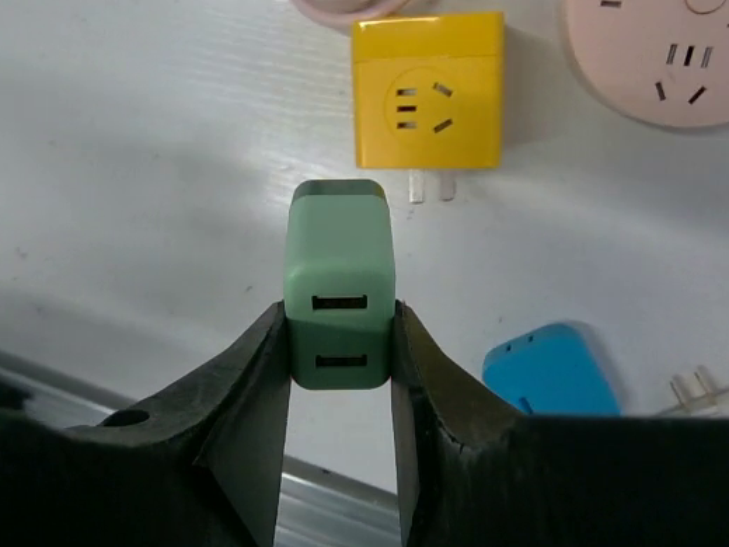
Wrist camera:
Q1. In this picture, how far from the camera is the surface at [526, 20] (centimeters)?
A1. 24.5

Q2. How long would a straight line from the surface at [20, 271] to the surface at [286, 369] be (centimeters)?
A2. 34.9

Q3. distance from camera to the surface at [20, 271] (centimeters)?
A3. 36.9

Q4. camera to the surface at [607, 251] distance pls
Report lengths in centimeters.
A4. 27.2

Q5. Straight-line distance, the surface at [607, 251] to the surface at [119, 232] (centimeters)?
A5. 28.0

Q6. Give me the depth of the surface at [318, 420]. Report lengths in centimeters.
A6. 9.6

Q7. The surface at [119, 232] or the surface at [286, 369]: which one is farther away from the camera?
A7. surface at [119, 232]

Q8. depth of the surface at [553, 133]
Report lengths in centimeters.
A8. 25.9

